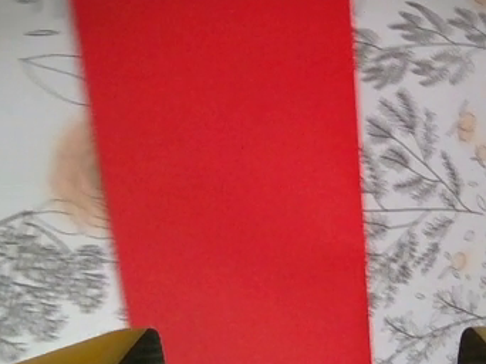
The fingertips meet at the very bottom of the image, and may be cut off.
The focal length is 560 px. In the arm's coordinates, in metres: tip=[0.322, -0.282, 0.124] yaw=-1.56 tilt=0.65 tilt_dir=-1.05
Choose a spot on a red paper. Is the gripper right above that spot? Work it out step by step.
Red paper: pixel (215, 34)
Going straight down, the gripper lands at: (129, 215)
Gap right in the picture ≈ 0.033 m
Gap up in the picture ≈ 0.060 m
Picture right, in the arm's axes = (cos(yaw), sin(yaw)) = (cos(-1.56), sin(-1.56)) = (0.011, -1.000)
Picture up, in the arm's axes = (-sin(yaw), cos(yaw)) = (1.000, 0.011)
Move = gap right × picture right + gap up × picture up = 0.033 × (0.011, -1.000) + 0.060 × (1.000, 0.011) = (0.060, -0.032) m
Goal = tip + move = (0.322, -0.282) + (0.060, -0.032) = (0.382, -0.314) m
Distance to move = √(0.060² + (-0.032)²) = 0.068 m
Lined up (within 0.02 m)? 0.068 ≥ 0.02, so no
